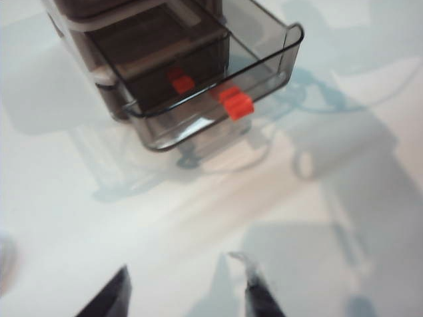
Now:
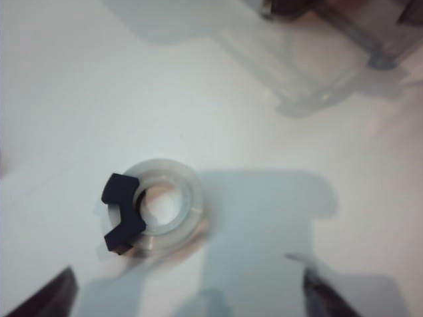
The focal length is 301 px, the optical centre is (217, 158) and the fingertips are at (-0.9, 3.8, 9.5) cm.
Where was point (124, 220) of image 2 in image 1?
out of view
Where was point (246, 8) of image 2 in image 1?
[105, 109]
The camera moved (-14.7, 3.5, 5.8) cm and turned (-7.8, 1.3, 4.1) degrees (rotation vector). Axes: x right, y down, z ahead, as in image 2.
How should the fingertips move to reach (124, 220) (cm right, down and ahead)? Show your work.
Same point in image 1: out of view, so can't triangulate
Depth: about 15.2 cm
Right of the camera = (x - centre x) * depth / focal length = (124 - 217) * 15.2 / 301 = -4.7 cm
Down from the camera = (y - centre y) * depth / focal length = (220 - 158) * 15.2 / 301 = 3.1 cm
From the fingertips = (right, down, depth) - fingertips = (-4.7, 3.1, 15.2) - (-0.9, 3.8, 9.5) = (-3.8, -0.7, 5.7) cm
Between the fingers? no
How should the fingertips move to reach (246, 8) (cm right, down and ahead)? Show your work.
Same point in image 1: (105, 109)
Lens distortion: small
Corrected for the turn = (105, 109) rotated by (7.8, -1.3, -4.1) degrees = (89, 74)
Parallax in x = 89 - 246 = -157 px
Pixels from centre = 89 - 217 = -128 px
Depth = (focal length * move right - pixels from centre * move ahead) / parallax = (301 * (-14.7) - (-128) * 5.8) / (-157) = (-4424.7 - (-742.4)) / (-157) = -3682.3 / (-157) = 23.5 cm
Right of the camera: about 2.3 cm
Down from the camera: about -11.5 cm
From the fingertips = (right, down, depth) - fingertips = (2.3, -11.5, 23.5) - (-0.9, 3.8, 9.5) = (3.2, -15.3, 14.0) cm
Between the fingers? no
